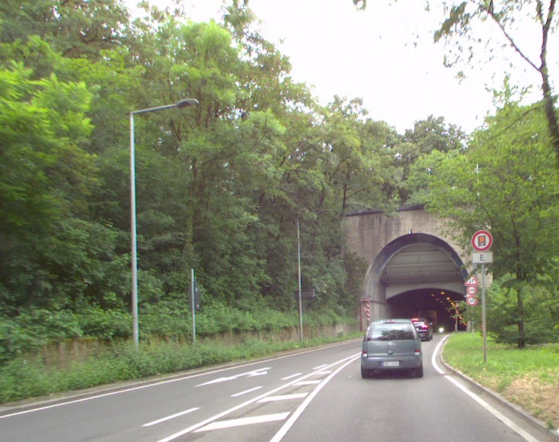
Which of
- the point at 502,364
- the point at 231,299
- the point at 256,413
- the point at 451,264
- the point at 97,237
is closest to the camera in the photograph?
the point at 256,413

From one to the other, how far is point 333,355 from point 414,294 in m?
45.1

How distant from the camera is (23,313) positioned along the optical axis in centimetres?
1478

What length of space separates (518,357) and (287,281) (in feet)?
65.5

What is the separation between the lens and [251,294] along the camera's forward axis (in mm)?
29373

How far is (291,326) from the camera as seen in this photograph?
30.7 m

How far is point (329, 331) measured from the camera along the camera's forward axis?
127 ft

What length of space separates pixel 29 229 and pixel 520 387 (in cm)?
1368

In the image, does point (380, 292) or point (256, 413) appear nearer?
point (256, 413)

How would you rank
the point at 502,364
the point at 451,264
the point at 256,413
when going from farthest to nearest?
the point at 451,264 > the point at 502,364 > the point at 256,413

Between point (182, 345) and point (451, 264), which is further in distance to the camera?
point (451, 264)

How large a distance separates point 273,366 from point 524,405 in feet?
38.8

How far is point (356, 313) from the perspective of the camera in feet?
166

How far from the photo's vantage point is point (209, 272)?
2663cm

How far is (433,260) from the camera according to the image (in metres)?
52.6

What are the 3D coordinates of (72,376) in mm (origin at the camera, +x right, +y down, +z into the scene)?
(-4995, 3850, 12830)

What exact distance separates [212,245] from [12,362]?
16.4 m

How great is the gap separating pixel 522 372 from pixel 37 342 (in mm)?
11834

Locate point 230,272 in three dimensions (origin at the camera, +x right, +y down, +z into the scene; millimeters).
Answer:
(-2368, 2735, 26521)

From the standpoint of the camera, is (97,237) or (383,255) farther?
(383,255)

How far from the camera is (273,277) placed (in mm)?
36468

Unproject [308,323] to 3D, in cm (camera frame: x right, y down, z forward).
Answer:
(210, 709, 3414)

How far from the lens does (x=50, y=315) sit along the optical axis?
14648mm
